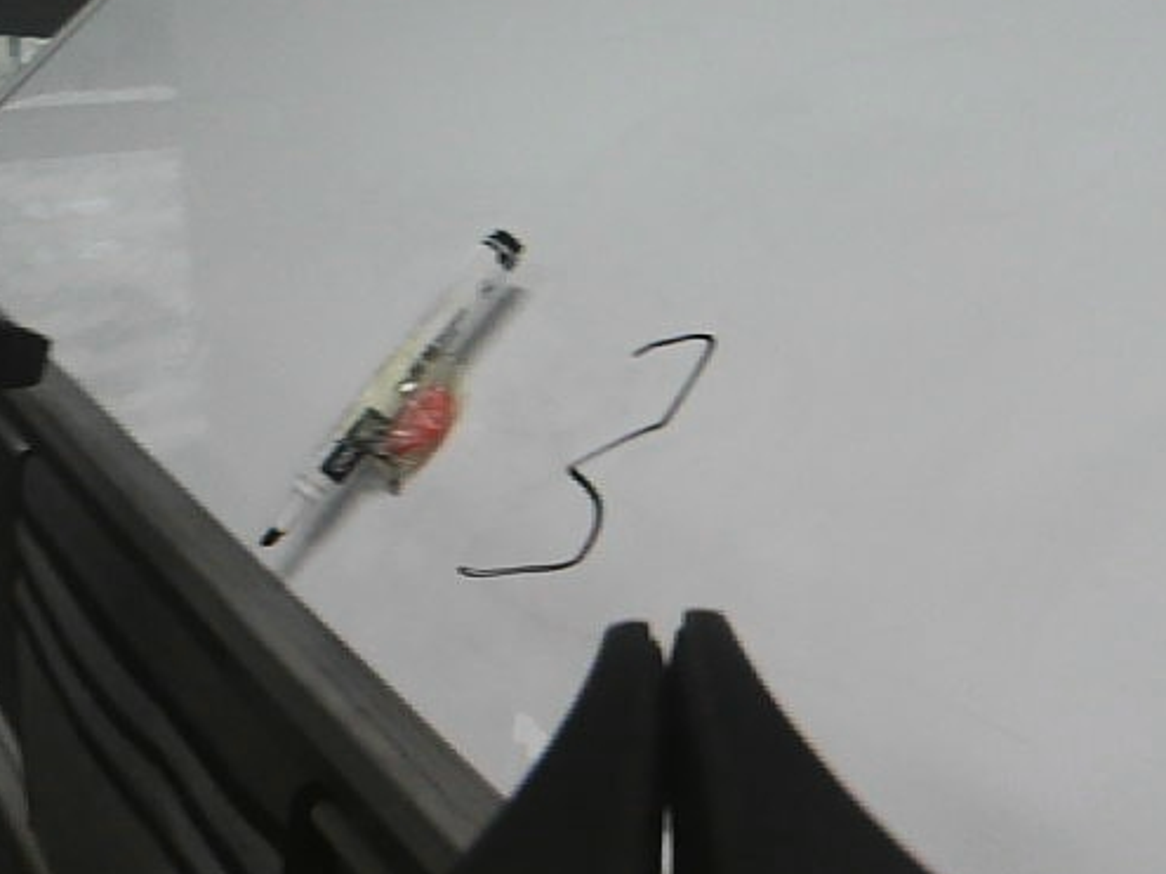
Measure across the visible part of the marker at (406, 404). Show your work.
True size: about 3.3 cm
Opposite edges: (371, 378), (446, 434)
Size in pixels = sqrt((446 - 371)^2 + (434 - 378)^2) = 94 px
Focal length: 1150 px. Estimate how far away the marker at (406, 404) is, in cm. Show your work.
Distance = focal length * true size / size in pixels = 1150 * 3.3 / 94 = 40.4 cm
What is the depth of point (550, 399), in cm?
40.3
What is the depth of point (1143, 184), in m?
0.34
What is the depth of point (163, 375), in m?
0.53
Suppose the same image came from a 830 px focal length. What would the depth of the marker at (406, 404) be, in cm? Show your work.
Distance = focal length * true size / size in pixels = 830 * 3.3 / 94 = 29.1 cm
